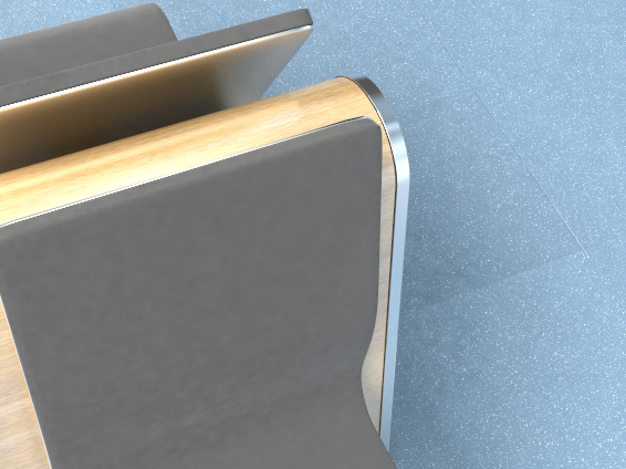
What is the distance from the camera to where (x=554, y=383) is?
2.07m

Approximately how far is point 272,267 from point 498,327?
994mm

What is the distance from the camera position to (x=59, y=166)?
1243 millimetres

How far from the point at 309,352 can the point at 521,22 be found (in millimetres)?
1531

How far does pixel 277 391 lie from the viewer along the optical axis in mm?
1437

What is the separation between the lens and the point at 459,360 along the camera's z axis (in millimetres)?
2066

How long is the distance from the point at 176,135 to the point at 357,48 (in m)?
1.28

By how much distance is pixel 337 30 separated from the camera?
2.51 meters

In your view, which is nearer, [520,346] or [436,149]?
[520,346]

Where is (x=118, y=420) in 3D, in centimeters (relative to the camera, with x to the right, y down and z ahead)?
(-26, 25, 128)

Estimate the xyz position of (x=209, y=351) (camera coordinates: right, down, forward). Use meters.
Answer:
(-0.14, 0.15, 1.28)

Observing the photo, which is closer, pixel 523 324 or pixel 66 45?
pixel 66 45

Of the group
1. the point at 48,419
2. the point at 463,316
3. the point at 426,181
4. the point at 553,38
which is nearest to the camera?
the point at 48,419

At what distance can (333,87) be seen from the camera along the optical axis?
4.53 feet

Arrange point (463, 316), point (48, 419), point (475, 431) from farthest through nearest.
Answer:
1. point (463, 316)
2. point (475, 431)
3. point (48, 419)

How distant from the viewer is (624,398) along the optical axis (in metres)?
2.08

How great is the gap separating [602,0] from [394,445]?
1.43 metres

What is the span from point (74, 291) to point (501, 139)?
1501mm

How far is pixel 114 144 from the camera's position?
129 centimetres

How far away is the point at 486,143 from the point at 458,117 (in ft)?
0.31

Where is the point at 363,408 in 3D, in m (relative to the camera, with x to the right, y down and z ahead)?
(0.08, 0.28, 1.55)

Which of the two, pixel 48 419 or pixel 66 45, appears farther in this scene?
pixel 66 45

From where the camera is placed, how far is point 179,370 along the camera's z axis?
50.1 inches
